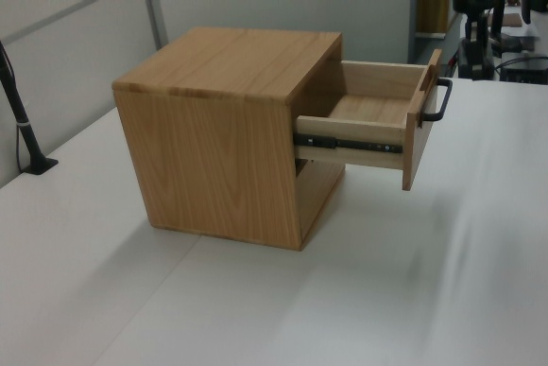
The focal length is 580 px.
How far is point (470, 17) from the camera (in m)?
0.96
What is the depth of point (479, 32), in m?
0.97
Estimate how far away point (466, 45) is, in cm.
97.0
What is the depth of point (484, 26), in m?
0.98
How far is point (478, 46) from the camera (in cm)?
96.7
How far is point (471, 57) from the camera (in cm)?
100.3
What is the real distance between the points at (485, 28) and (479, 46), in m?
0.04
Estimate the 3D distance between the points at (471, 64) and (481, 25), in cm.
7.7
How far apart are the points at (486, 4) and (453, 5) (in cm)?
5.5
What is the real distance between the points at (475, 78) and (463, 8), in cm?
13.2
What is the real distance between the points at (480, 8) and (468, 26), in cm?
3.4
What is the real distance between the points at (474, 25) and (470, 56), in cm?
5.3
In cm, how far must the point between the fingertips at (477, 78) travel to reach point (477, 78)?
1.0
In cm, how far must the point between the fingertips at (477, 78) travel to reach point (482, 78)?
1.4
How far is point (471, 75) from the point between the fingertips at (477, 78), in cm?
1.6
